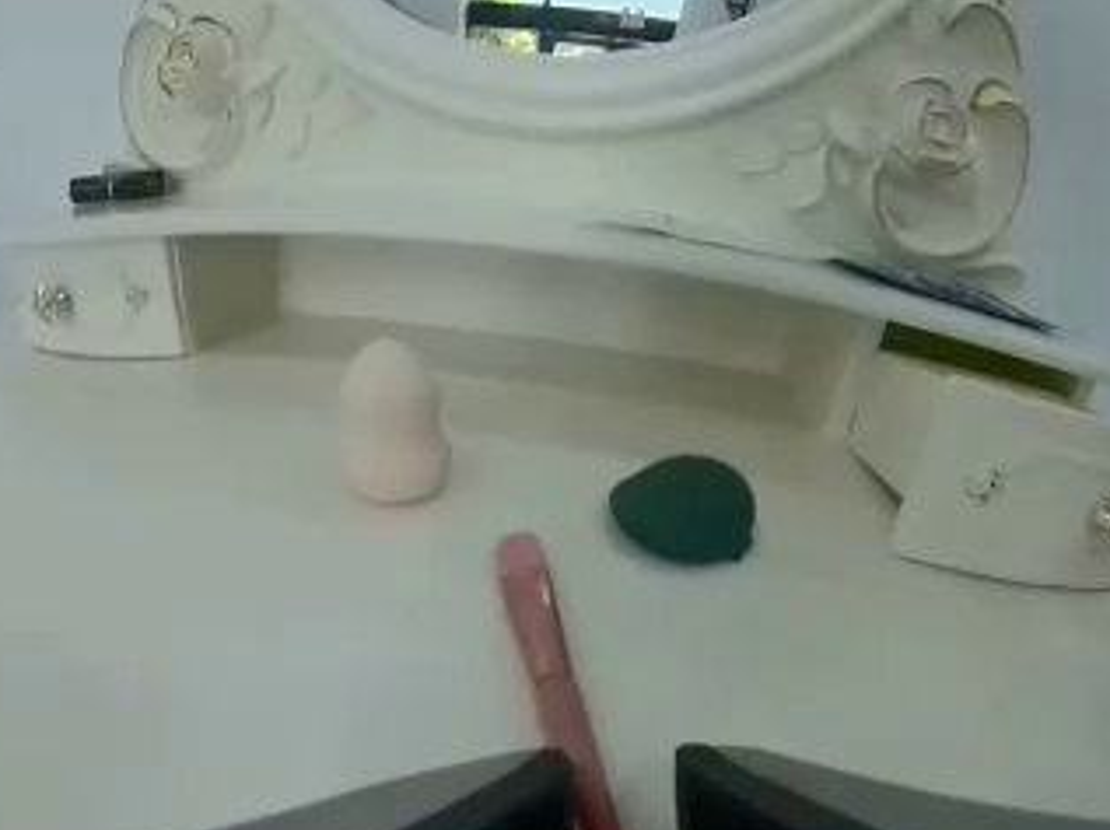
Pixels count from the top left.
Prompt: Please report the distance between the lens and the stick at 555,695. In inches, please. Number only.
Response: 4.9

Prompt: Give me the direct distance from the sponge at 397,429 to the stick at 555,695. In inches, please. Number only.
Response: 4.1

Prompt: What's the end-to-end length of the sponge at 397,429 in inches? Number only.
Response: 2.3

